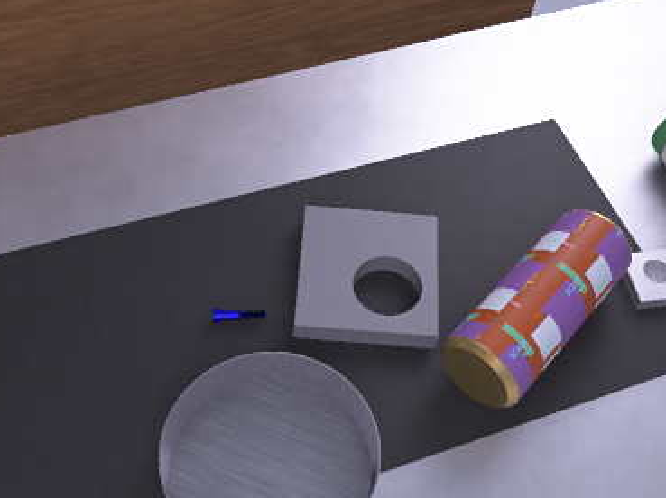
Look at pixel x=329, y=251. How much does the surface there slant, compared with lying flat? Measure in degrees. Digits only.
0
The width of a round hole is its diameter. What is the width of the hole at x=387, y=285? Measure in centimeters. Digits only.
4.3
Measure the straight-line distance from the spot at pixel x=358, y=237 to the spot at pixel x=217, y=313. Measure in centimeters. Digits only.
10.2
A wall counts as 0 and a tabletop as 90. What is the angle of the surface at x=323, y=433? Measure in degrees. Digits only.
90
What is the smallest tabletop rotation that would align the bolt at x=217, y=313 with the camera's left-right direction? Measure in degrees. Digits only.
3
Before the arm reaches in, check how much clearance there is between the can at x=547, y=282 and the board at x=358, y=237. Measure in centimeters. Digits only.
0.9
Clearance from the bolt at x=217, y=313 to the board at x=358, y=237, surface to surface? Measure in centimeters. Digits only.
1.8
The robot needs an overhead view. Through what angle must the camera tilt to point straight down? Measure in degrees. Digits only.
35
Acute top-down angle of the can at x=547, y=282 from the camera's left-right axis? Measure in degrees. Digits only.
48
